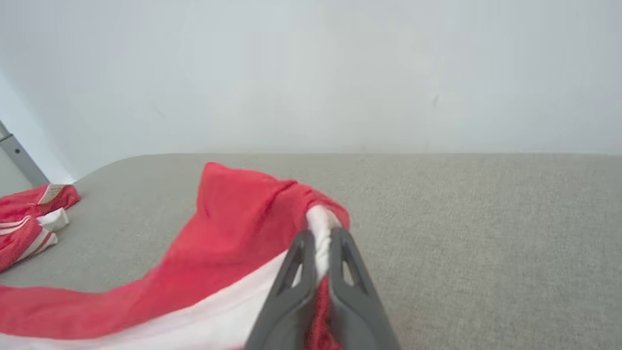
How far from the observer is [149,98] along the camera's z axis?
821mm

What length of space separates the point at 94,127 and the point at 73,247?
67.9 centimetres

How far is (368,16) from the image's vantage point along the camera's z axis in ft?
1.701

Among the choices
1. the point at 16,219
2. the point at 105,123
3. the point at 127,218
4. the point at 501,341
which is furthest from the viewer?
the point at 105,123

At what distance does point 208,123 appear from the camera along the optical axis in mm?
770

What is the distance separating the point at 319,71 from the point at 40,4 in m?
0.665

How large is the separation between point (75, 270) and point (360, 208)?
28.9cm

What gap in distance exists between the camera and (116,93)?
86.9cm

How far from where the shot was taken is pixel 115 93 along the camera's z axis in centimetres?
87.2

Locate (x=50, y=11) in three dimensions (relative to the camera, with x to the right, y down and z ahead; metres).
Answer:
(-0.548, -0.342, 0.840)

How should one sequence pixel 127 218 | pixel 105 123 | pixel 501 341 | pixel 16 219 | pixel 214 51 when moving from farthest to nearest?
pixel 105 123
pixel 214 51
pixel 16 219
pixel 127 218
pixel 501 341

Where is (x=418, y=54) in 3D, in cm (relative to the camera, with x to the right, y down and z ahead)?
(14.7, -16.2, 50.8)

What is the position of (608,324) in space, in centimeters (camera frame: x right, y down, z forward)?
(15.8, 7.8, 16.8)

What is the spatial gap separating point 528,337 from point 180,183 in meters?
0.426

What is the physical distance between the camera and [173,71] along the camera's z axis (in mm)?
749

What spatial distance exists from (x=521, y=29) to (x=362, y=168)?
0.835 feet

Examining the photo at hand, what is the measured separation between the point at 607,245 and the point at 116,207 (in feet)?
1.657

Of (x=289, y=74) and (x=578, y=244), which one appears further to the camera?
(x=289, y=74)

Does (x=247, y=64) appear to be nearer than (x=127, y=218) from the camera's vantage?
No

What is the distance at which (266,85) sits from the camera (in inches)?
25.78

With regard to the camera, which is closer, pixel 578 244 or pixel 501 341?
pixel 501 341

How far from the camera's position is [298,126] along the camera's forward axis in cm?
66.3

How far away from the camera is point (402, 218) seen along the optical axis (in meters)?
0.293
